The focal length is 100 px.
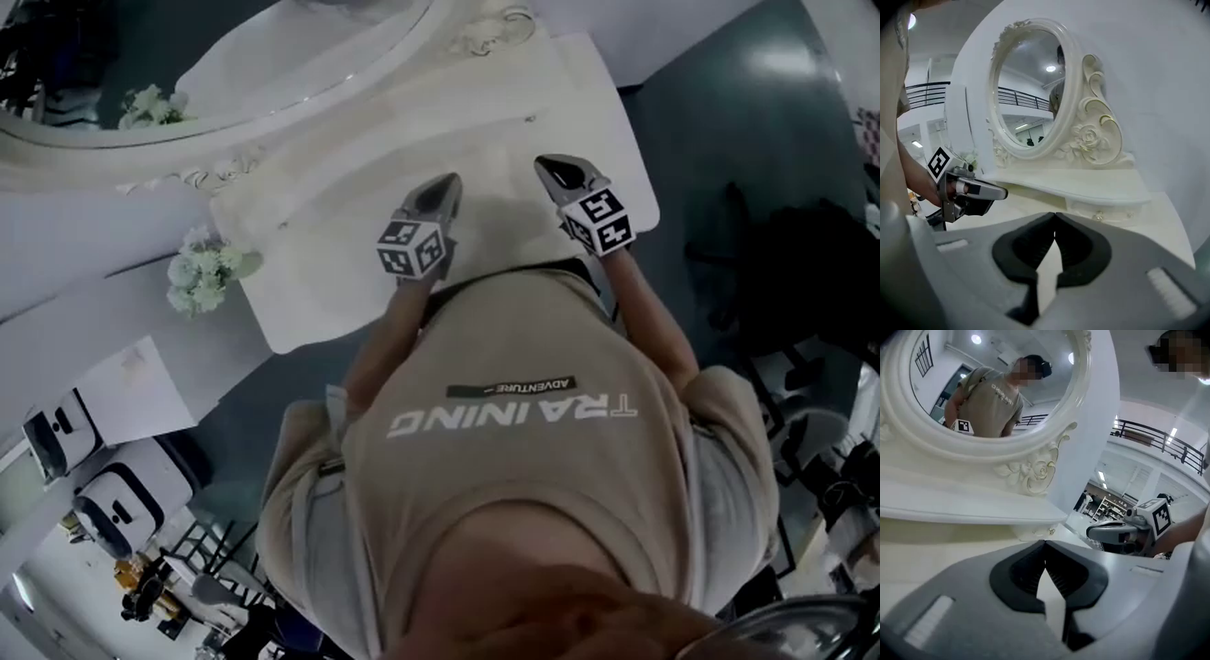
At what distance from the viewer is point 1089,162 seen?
0.902 feet

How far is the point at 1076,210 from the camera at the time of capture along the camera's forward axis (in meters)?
0.22

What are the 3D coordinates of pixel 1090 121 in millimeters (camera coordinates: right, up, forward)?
(123, 120, 236)

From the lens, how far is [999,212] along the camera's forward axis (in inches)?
13.10

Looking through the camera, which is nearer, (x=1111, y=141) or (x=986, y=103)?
(x=1111, y=141)

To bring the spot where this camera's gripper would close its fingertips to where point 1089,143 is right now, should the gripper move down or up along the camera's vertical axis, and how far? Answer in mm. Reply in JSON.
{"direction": "up", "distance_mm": 110}

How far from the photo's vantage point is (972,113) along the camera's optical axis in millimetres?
840

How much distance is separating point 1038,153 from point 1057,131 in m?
0.12

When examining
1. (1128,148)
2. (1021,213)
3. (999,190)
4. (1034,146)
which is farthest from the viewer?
(1034,146)

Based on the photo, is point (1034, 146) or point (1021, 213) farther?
point (1034, 146)

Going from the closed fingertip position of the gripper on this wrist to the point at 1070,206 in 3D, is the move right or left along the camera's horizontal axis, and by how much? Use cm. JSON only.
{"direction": "right", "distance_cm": 5.9}

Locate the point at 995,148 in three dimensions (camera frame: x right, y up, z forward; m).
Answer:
(-0.304, 0.100, 0.570)

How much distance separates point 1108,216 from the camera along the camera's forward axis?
0.534 ft

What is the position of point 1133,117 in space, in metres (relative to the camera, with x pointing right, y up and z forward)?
(0.235, 0.129, 0.184)

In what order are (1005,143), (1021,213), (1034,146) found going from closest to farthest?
(1021,213), (1034,146), (1005,143)

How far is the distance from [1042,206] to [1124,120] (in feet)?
1.20

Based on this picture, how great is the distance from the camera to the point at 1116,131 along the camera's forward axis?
201 mm

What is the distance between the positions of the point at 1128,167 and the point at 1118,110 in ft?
0.53

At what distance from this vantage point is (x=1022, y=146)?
1.482ft

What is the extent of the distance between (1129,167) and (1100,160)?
0.09 meters

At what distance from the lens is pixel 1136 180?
164 millimetres

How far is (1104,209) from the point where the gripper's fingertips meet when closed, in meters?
0.13

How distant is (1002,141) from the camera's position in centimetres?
49.4

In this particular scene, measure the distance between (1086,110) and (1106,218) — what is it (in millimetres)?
273

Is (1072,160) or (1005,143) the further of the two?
(1005,143)

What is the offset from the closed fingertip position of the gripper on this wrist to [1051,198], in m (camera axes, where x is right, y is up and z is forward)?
(0.019, -0.070, 0.240)

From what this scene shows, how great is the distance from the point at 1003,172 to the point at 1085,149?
1.435 feet
